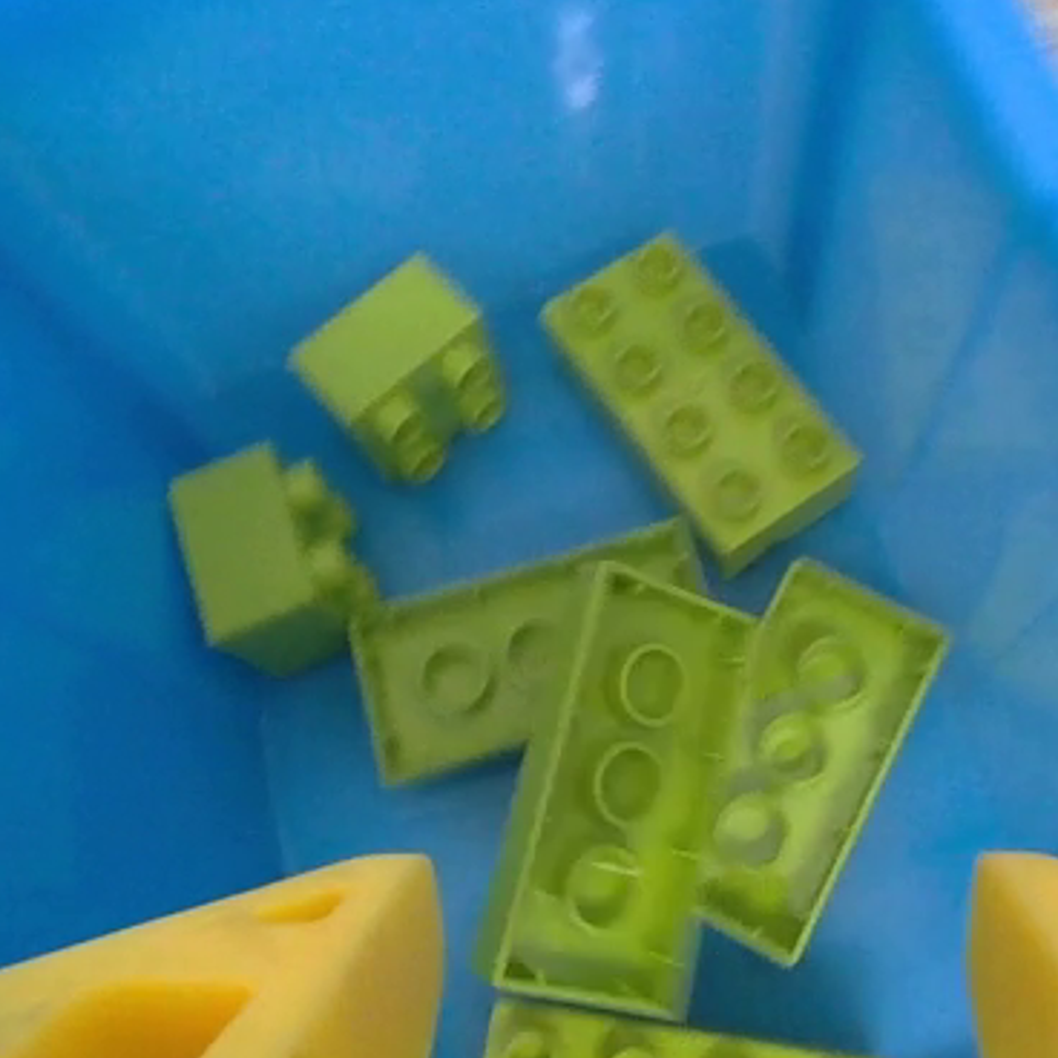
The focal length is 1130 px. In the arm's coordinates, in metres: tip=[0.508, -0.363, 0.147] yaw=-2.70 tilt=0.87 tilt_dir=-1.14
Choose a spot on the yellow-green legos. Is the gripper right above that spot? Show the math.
Yellow-green legos: pixel (616, 794)
Spot straight below the gripper: (701, 959)
Offset right in the image ≈ -0.014 m
Offset up in the image ≈ 0.024 m
Image right, in the arm's axes = (cos(yaw), sin(yaw)) = (cos(-2.70), sin(-2.70)) = (-0.904, -0.427)
Image up, in the arm's axes = (-sin(yaw), cos(yaw)) = (0.427, -0.904)
Move = offset right × image right + offset up × image up = -0.014 × (-0.904, -0.427) + 0.024 × (0.427, -0.904) = (0.023, -0.016) m
Target = tip + move = (0.508, -0.363) + (0.023, -0.016) = (0.531, -0.379) m
Distance to move = √(0.023² + (-0.016)²) = 0.028 m
Lined up (within 0.02 m)? 0.028 ≥ 0.02, so no
